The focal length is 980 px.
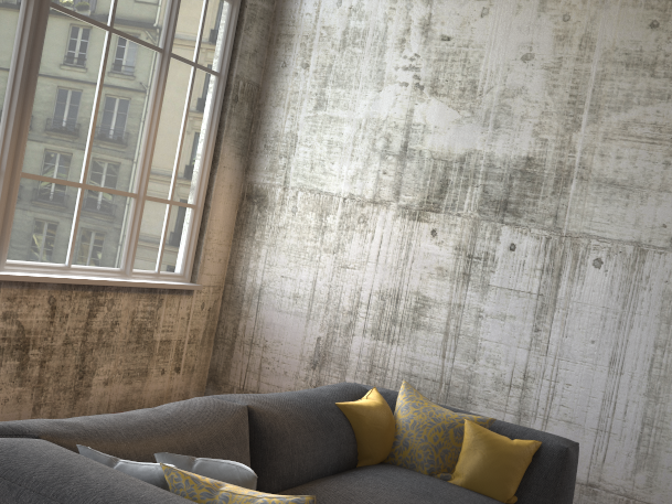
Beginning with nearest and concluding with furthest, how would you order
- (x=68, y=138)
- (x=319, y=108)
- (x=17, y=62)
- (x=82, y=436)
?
(x=82, y=436)
(x=17, y=62)
(x=68, y=138)
(x=319, y=108)

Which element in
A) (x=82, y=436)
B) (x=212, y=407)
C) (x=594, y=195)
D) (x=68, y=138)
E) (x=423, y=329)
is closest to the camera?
(x=82, y=436)

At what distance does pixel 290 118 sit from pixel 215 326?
1.81m

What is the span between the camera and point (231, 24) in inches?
298

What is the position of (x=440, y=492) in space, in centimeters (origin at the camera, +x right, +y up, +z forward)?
(43, -99, 404)

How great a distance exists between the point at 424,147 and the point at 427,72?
22.2 inches

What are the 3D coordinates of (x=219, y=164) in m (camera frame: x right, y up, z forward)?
(-0.92, 0.68, 7.66)

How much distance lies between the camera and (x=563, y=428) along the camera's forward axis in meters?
6.80

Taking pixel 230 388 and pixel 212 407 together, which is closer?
pixel 212 407

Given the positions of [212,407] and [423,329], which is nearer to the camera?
[212,407]

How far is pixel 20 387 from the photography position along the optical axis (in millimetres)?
6060

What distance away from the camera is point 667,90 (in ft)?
21.9

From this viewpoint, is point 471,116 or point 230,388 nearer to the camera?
point 471,116

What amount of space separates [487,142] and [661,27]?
54.5 inches

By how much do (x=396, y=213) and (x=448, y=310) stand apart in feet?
2.75

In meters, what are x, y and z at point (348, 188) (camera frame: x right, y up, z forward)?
(0.09, 0.50, 7.61)

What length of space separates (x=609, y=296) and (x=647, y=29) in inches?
71.8

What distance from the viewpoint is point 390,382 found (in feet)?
24.2

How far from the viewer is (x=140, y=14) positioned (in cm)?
660

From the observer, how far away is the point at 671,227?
21.6ft

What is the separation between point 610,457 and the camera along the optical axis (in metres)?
6.66

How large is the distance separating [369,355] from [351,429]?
306 centimetres

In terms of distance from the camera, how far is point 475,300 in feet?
23.4
